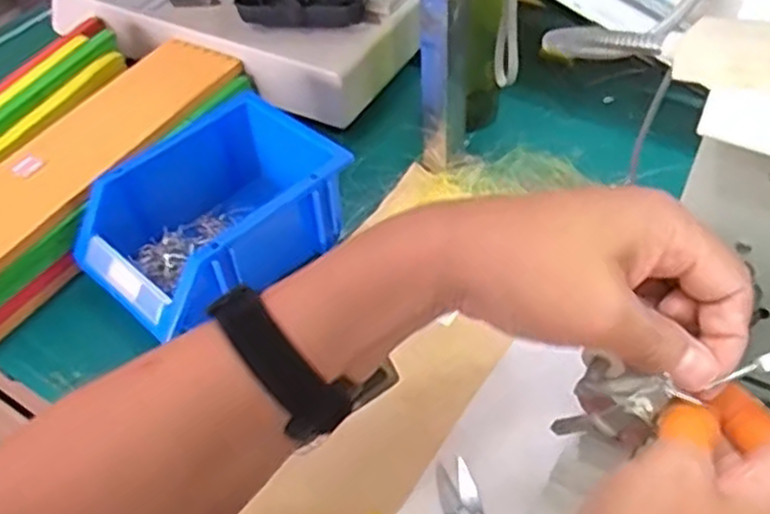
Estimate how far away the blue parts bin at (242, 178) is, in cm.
55.7
